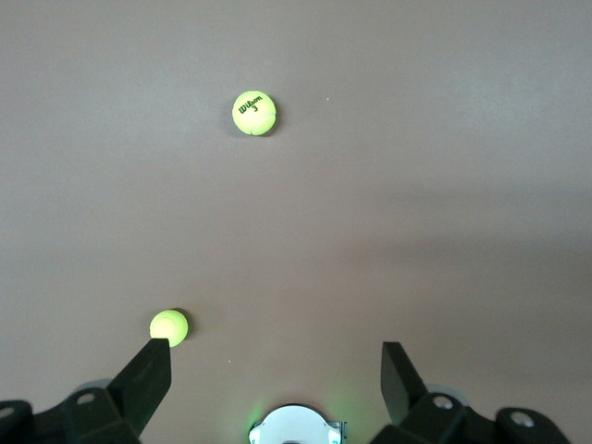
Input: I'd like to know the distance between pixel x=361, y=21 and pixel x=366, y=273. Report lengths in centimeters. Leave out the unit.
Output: 42.8
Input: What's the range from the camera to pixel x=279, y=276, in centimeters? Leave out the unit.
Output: 67.3
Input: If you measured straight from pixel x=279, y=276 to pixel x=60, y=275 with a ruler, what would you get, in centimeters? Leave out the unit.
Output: 42.5
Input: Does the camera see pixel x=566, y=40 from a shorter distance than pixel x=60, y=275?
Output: Yep
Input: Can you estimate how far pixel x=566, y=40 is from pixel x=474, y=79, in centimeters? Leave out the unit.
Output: 15.1
